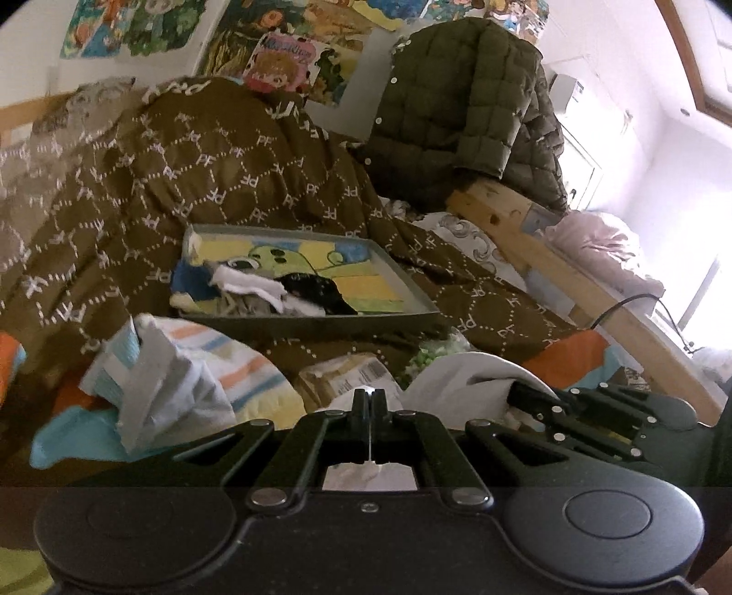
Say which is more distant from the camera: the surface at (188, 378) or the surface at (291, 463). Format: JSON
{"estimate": "surface at (188, 378)"}
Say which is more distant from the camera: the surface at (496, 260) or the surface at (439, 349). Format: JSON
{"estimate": "surface at (496, 260)"}
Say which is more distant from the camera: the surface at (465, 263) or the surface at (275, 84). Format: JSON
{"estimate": "surface at (275, 84)"}
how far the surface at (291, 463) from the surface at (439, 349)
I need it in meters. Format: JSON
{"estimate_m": 0.363}
